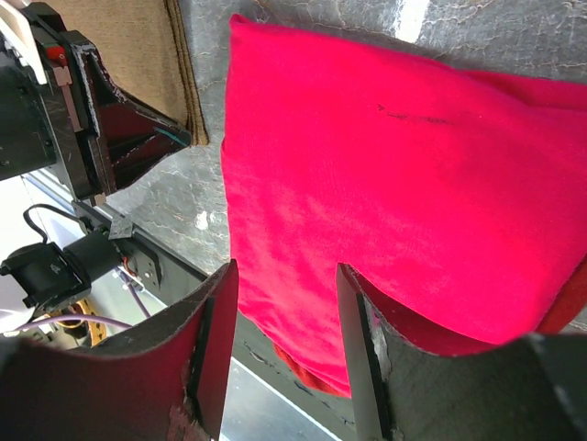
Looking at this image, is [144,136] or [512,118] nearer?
[512,118]

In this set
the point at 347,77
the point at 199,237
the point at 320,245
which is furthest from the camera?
the point at 199,237

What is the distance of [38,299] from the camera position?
42.6 cm

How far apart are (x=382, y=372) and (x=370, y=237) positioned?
0.145 m

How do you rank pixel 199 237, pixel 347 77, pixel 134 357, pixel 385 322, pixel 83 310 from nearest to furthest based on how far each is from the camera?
pixel 134 357 → pixel 385 322 → pixel 347 77 → pixel 199 237 → pixel 83 310

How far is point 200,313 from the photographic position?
0.094 m

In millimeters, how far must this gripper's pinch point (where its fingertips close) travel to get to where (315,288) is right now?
128

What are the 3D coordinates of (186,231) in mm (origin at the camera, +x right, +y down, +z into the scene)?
(-119, 12, 407)

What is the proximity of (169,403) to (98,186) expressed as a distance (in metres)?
0.203

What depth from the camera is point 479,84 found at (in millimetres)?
154

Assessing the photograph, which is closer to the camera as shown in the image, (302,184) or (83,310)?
(302,184)

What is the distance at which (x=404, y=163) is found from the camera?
0.594 feet

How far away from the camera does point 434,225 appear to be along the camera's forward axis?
183 millimetres

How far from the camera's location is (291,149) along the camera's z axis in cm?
21.9

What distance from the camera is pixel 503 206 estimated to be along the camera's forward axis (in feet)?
0.516

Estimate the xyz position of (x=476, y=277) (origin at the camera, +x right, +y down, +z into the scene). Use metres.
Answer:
(0.092, 0.028, 0.178)

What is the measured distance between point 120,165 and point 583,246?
0.877 feet

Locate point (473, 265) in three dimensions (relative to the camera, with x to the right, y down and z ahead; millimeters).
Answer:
(90, 22, 177)

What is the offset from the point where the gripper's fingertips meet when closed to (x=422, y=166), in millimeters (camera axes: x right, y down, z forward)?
(66, -47, 26)

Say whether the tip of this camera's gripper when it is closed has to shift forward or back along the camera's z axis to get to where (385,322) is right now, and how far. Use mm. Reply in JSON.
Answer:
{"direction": "back", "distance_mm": 64}

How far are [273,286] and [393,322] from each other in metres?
0.224

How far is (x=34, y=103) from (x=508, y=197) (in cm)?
24.2

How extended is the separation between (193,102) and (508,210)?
0.784 feet

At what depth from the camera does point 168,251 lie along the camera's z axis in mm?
476

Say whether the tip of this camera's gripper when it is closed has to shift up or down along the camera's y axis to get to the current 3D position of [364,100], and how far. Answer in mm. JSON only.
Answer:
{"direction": "up", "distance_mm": 82}

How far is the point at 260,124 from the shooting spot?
0.729ft
